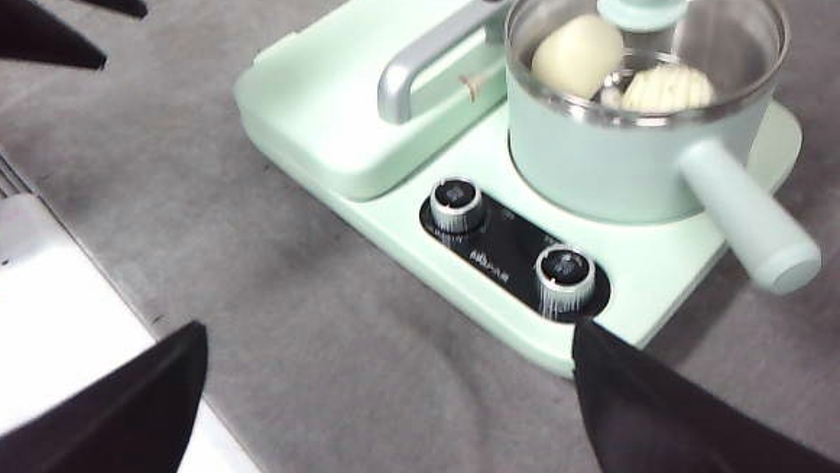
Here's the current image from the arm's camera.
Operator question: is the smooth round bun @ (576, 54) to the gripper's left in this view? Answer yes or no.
no
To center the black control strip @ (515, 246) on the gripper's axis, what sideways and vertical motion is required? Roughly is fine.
right by 0.08 m and down by 0.11 m
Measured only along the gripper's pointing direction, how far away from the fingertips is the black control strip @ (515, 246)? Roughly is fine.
0.26 m
